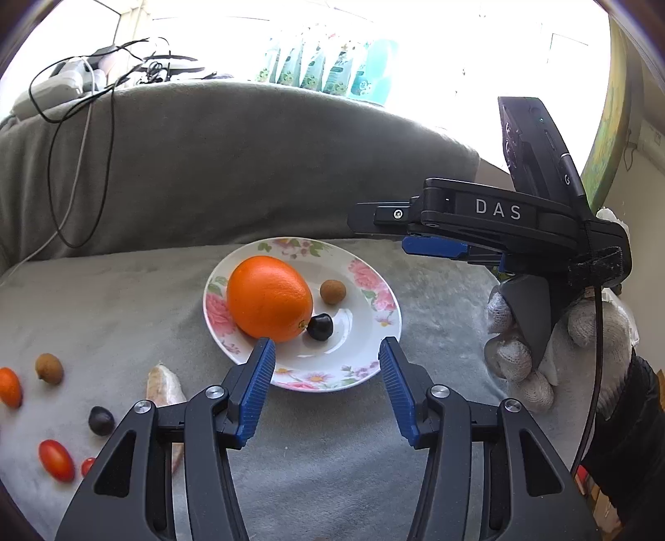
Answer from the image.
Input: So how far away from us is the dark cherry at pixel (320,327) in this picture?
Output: 21.9 centimetres
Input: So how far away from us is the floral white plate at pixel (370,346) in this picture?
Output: 21.5 centimetres
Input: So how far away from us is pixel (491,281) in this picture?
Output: 38.7 centimetres
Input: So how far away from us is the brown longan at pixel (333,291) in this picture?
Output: 25.3 centimetres
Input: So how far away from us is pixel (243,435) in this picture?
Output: 6.6 centimetres
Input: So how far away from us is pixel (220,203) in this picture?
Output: 28.6 centimetres
